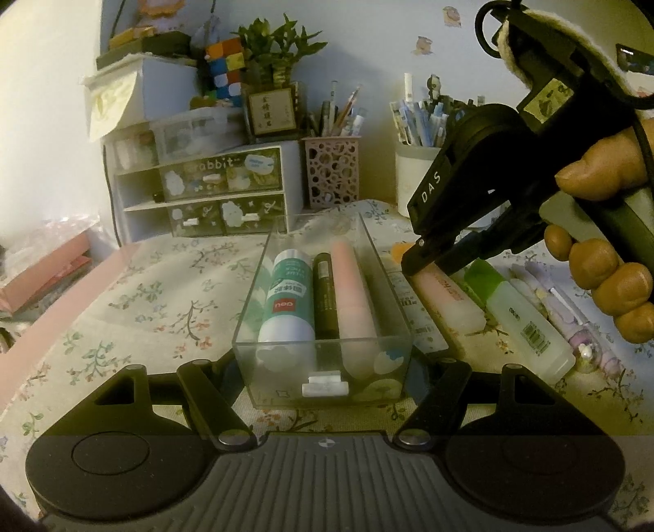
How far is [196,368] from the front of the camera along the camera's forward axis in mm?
91

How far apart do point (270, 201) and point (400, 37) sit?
0.314 meters

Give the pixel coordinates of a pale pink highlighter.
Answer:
(354,295)

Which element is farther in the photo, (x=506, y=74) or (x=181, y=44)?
(x=506, y=74)

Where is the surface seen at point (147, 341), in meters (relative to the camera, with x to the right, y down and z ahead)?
(-0.120, 0.044, 0.176)

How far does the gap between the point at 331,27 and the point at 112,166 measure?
1.149ft

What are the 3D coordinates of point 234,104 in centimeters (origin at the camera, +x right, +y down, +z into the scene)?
(-11.8, -22.0, 33.4)

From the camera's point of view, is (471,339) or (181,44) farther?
(181,44)

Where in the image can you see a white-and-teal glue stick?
[286, 303]

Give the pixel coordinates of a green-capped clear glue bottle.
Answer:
(523, 319)

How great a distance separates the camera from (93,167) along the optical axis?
417 mm

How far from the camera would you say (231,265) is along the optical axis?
10.29 inches

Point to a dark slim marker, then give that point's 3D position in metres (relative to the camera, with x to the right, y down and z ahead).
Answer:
(326, 301), at (0.000, 0.015, 0.176)

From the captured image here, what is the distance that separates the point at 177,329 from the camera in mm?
186

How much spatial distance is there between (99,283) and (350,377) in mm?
276

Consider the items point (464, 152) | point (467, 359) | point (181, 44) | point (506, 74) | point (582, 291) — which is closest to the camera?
point (464, 152)

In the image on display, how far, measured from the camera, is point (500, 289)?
0.592 ft

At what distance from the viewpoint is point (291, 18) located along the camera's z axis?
12.66 inches

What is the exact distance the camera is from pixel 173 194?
308mm

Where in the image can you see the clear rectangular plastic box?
[323, 327]

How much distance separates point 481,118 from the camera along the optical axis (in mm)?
100

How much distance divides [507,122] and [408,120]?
0.221 m
